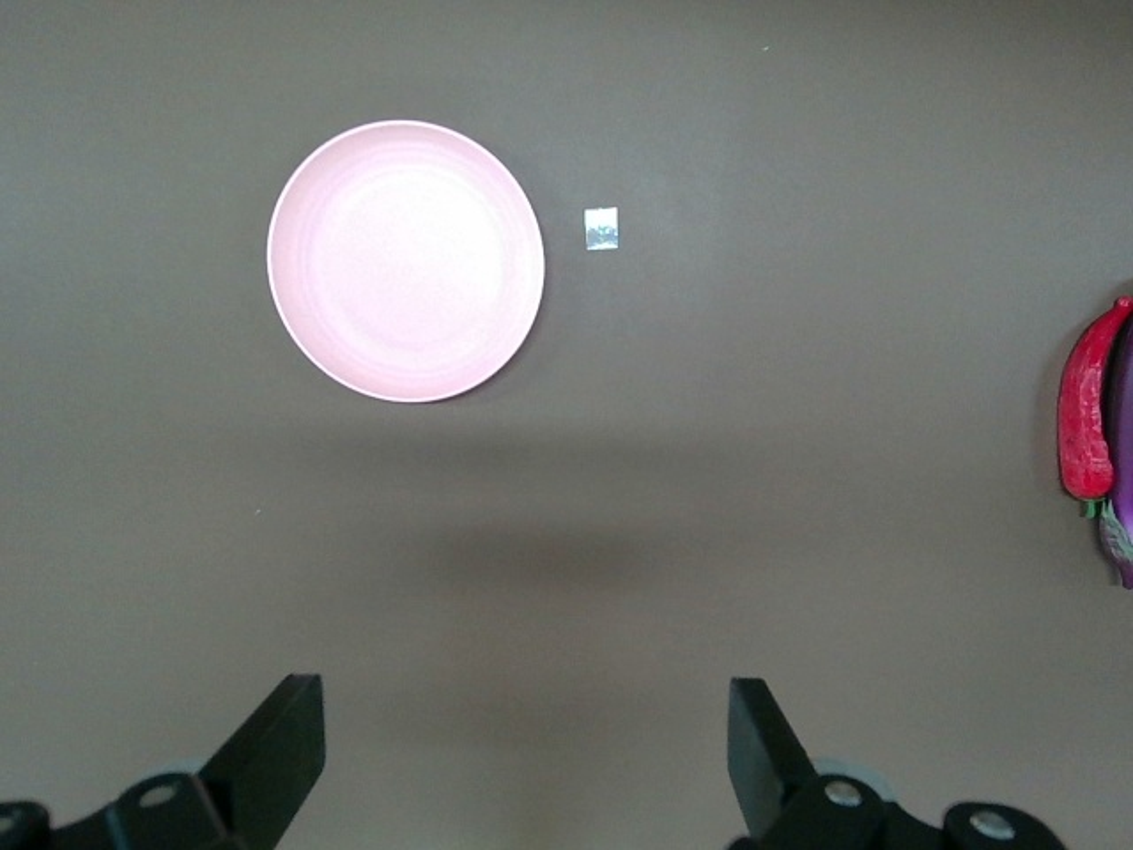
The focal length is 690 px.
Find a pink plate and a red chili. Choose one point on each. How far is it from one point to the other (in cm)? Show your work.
Pink plate: pixel (408, 247), depth ~ 50.7 cm
Red chili: pixel (1084, 450), depth ~ 53.4 cm
Offset across the image ~ 54.5 cm
Depth offset = 53.4 - 50.7 = 2.7 cm
Straight-line distance = sqrt(offset across the image**2 + depth offset**2) = sqrt(54.5**2 + 2.7**2) = 54.6 cm
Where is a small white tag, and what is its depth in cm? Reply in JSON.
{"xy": [599, 220], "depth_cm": 51.4}
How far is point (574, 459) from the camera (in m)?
0.545
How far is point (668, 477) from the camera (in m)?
0.549
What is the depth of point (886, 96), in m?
0.505
